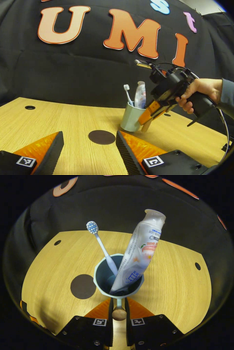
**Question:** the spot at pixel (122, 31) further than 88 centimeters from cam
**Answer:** No

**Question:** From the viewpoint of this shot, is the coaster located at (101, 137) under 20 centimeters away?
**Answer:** No

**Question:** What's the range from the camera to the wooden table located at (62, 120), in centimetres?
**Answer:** 40.2 centimeters

